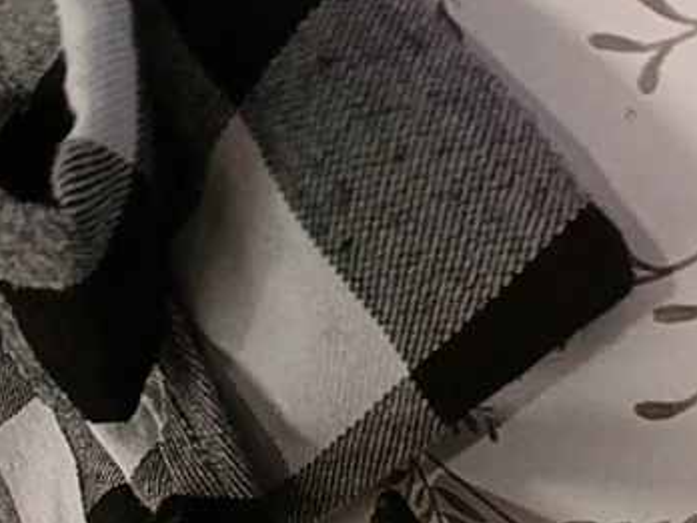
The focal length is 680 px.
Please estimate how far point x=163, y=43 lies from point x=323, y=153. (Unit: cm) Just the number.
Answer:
3.1
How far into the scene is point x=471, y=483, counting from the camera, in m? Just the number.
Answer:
0.103
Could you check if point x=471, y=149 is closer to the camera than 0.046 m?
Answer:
No
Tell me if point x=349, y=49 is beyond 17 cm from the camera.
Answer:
No
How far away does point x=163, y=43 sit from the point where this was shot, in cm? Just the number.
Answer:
9.1
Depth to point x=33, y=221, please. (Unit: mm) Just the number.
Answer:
73
